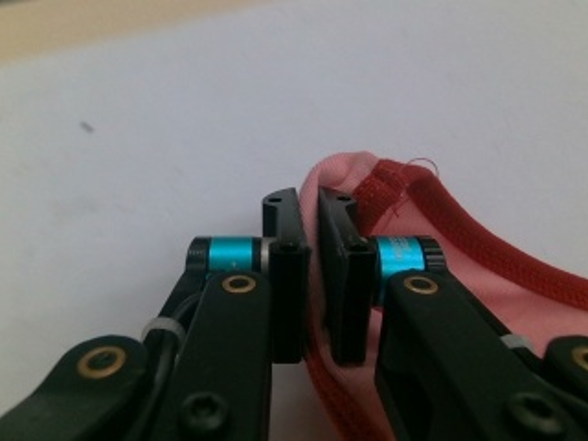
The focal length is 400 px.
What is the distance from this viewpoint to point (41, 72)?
0.571ft

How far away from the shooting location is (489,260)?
0.406 feet

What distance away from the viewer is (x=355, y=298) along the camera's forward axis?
0.076 meters

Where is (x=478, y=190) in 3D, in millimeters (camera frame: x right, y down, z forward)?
(71, -12, 157)

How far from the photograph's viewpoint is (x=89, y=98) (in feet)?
0.550

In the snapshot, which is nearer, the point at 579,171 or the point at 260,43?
the point at 579,171

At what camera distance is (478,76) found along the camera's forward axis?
19.2cm

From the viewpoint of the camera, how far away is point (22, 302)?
0.121 meters

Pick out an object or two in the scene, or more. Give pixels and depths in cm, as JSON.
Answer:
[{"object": "shoulder strap", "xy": [395, 190], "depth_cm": 9.9}]

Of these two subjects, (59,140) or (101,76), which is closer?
(59,140)

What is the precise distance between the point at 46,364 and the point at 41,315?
1.6 centimetres

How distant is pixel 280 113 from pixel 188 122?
39 millimetres

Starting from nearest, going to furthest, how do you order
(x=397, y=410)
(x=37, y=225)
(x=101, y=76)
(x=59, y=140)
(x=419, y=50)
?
(x=397, y=410) < (x=37, y=225) < (x=59, y=140) < (x=101, y=76) < (x=419, y=50)

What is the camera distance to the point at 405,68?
0.192m

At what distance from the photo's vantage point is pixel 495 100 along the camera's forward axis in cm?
18.5

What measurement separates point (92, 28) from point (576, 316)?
0.234 metres

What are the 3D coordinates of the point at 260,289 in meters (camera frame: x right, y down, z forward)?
(-0.006, 0.011, 0.066)
